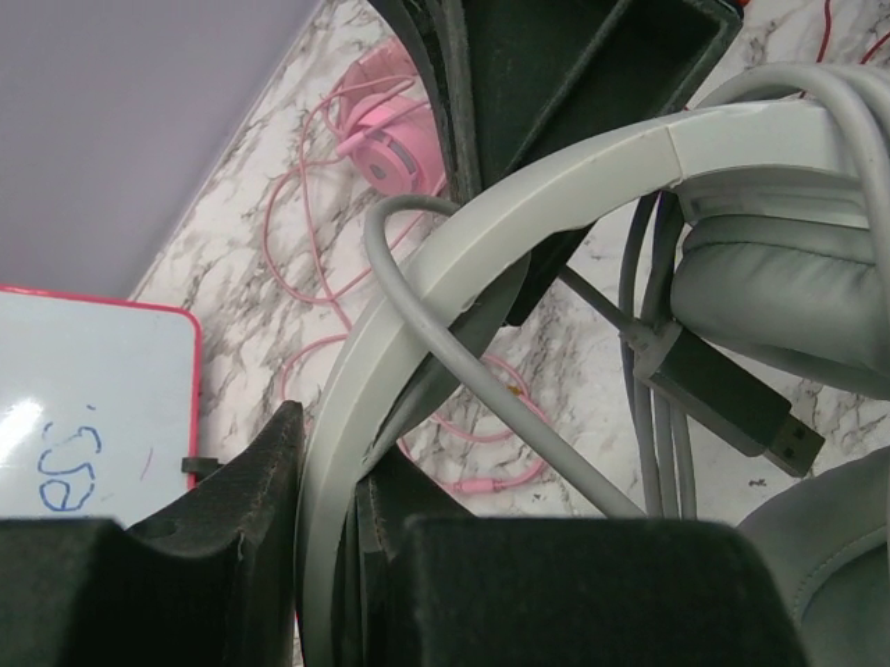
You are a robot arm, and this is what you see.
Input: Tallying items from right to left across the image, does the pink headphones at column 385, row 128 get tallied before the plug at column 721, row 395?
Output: no
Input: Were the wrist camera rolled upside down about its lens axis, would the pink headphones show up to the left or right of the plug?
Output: right
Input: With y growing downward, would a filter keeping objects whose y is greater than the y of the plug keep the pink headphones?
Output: no
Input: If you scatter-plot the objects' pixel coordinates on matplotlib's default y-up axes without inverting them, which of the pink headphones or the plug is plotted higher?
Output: the plug
